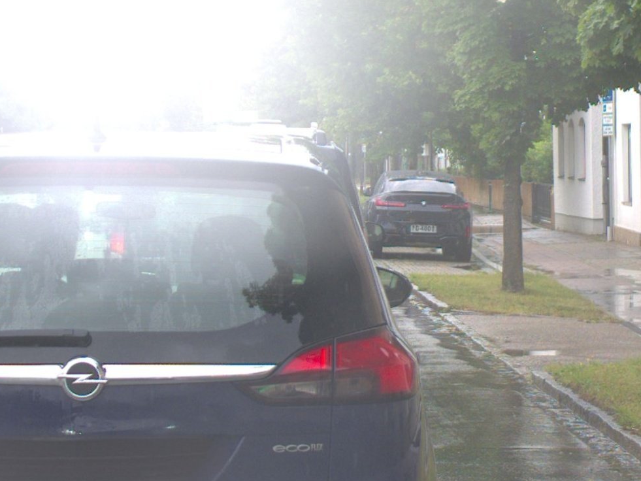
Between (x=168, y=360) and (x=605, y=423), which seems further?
(x=605, y=423)

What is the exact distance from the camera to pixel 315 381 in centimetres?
538

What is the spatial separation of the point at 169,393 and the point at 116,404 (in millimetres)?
134

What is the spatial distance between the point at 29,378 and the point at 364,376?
828 mm

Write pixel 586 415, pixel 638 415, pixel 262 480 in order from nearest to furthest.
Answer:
pixel 262 480
pixel 638 415
pixel 586 415

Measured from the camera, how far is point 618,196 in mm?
51750

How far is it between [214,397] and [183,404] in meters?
0.08

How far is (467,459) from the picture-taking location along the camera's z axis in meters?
5.37

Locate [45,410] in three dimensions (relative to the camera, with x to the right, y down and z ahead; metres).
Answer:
(-0.65, 0.40, 5.26)

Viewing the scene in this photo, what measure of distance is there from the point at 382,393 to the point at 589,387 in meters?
10.0

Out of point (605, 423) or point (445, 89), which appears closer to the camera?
point (605, 423)

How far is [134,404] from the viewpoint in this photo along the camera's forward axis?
17.4ft

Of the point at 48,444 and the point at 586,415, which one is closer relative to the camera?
the point at 48,444

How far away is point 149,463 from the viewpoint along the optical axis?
5338 mm

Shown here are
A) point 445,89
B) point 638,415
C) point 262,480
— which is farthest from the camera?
point 445,89

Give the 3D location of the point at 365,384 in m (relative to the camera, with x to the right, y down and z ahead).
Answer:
(0.11, 0.35, 5.48)

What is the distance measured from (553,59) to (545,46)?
1796 millimetres

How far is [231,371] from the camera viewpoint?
17.2 feet

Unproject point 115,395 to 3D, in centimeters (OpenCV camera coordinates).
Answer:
(-49, 36, 530)

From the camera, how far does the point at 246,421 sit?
208 inches

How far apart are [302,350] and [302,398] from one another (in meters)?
0.13

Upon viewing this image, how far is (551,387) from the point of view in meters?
16.6

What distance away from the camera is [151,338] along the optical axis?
534 cm
